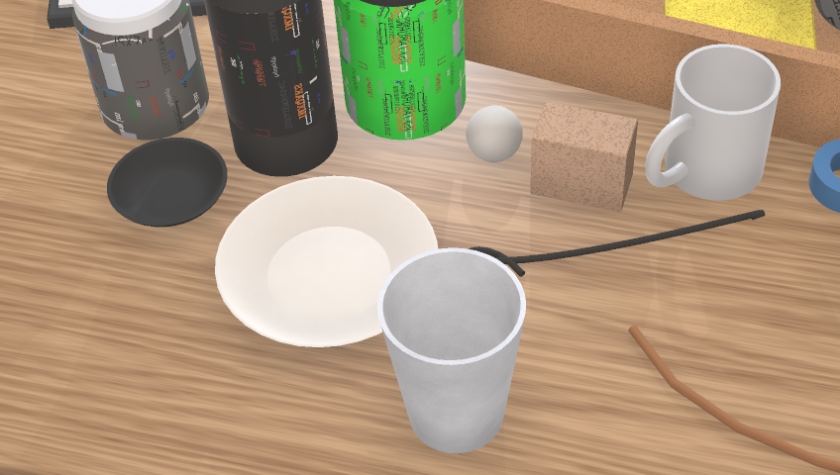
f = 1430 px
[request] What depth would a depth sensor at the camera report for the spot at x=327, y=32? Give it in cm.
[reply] From where the picture was taken, the spot at x=327, y=32 is about 111.6cm away.
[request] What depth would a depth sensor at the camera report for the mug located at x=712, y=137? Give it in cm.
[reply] From where the picture was taken, the mug located at x=712, y=137 is about 93.9cm away.
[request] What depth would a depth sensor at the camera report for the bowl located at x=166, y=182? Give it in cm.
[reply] From where the picture was taken, the bowl located at x=166, y=182 is about 101.1cm away.
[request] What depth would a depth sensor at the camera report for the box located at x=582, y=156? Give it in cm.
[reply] From where the picture was taken, the box located at x=582, y=156 is about 94.9cm away.
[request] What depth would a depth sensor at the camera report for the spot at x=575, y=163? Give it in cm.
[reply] From where the picture was taken, the spot at x=575, y=163 is about 95.7cm away.
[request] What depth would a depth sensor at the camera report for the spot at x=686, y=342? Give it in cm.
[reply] From where the picture was taken, the spot at x=686, y=342 is about 90.4cm away.
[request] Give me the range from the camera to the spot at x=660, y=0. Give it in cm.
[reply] The depth at the spot at x=660, y=0 is 111.8cm.
